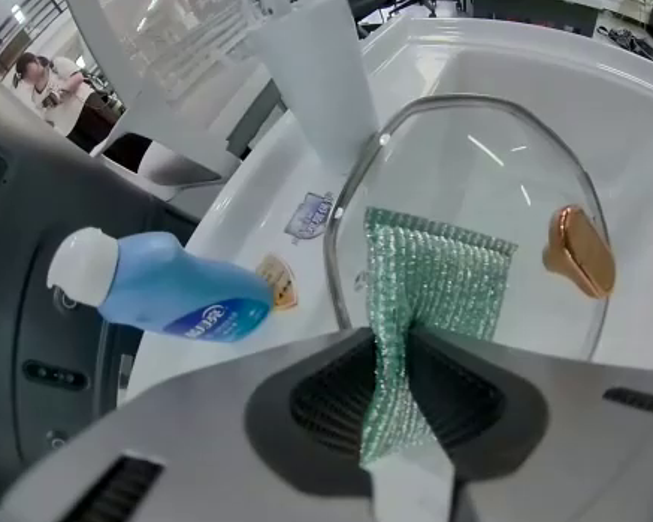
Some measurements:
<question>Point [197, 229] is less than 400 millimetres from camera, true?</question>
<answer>yes</answer>
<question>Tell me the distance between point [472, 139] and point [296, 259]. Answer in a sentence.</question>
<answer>The distance is about 263 millimetres.</answer>
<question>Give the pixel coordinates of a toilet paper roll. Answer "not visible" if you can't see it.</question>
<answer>not visible</answer>
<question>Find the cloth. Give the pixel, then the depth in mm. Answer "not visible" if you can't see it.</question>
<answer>[435, 277], 109 millimetres</answer>
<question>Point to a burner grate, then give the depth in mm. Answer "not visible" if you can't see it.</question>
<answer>not visible</answer>
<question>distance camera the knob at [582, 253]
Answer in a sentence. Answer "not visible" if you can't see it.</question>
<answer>That's 76 millimetres.</answer>
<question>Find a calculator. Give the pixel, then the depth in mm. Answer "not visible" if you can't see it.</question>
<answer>not visible</answer>
